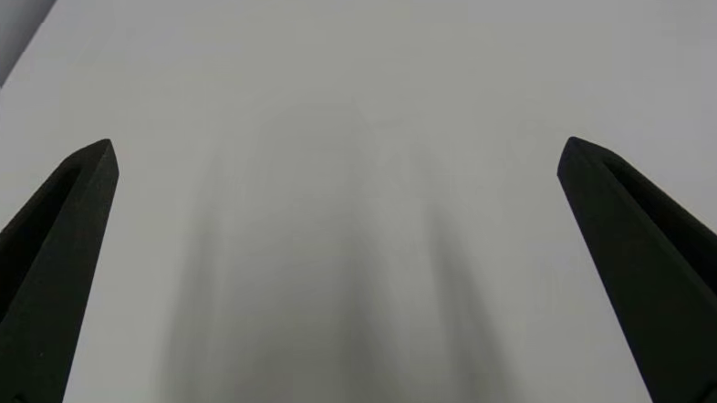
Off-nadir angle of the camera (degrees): 43 degrees
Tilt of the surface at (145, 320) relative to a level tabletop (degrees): 0 degrees
